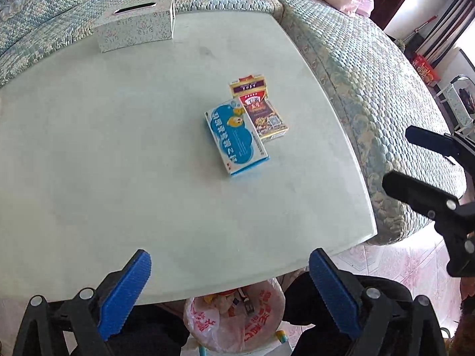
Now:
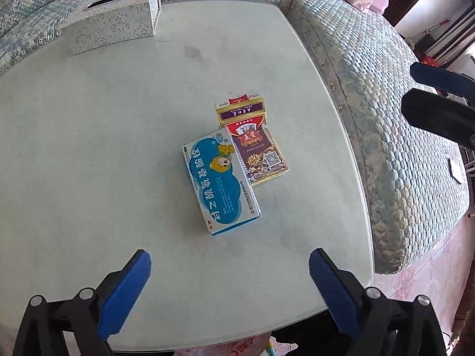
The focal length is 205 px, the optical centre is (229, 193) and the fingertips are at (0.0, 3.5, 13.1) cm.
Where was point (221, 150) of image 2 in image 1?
[235, 112]
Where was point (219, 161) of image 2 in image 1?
[234, 119]
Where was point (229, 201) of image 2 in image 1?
[243, 146]
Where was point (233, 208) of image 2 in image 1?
[247, 151]
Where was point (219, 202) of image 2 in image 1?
[235, 148]
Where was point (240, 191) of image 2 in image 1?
[251, 139]
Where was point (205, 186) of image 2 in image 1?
[223, 138]
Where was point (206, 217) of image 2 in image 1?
[225, 160]
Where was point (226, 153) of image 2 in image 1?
[239, 113]
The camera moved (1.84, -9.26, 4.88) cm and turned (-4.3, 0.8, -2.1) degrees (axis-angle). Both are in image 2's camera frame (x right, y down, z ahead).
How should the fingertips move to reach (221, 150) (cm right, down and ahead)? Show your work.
Same point in image 1: (235, 112)
Lens distortion: too large to triangulate
Depth ≈ 22.8 cm
Right of the camera = (x - centre x) * depth / focal length = (221 - 229) * 22.8 / 205 = -0.9 cm
Down from the camera = (y - centre y) * depth / focal length = (150 - 193) * 22.8 / 205 = -4.8 cm
Offset = (right, down, depth) - fingertips = (-0.9, -4.8, 22.8) - (0.0, 3.5, 13.1) = (-0.9, -8.3, 9.7) cm
Would closing now pinch that exact spot? no
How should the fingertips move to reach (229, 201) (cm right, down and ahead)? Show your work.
Same point in image 1: (243, 146)
Lens distortion: small
Corrected for the turn = (243, 146) rotated by (4.3, -0.8, 2.1) degrees = (242, 130)
Disparity in y = 130 - 201 = -71 px
Pixels from centre = 130 - 193 = -63 px
Depth = (focal length * move down - pixels from centre * move ahead) / disparity = (205 * (-9.26) - (-63) * 4.88) / (-71) = (-1898.3 - (-307.44)) / (-71) = -1590.86 / (-71) = 22.4 cm
Right of the camera = (x - centre x) * depth / focal length = (229 - 229) * 22.4 / 205 = 0.0 cm
Down from the camera = (y - centre y) * depth / focal length = (201 - 193) * 22.4 / 205 = 0.9 cm
Offset = (right, down, depth) - fingertips = (0.0, 0.9, 22.4) - (0.0, 3.5, 13.1) = (0.0, -2.6, 9.3) cm
Would closing now pinch that exact spot? no
